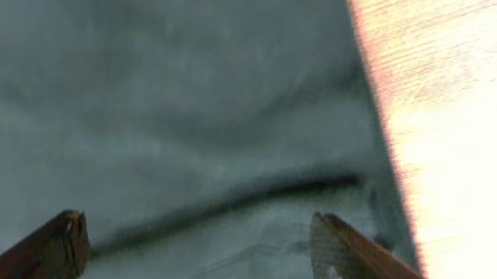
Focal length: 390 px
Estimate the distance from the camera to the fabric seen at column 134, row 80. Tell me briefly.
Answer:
Its depth is about 20.1 centimetres.
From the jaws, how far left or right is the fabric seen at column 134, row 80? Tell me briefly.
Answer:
Estimate: 3.4 centimetres left.
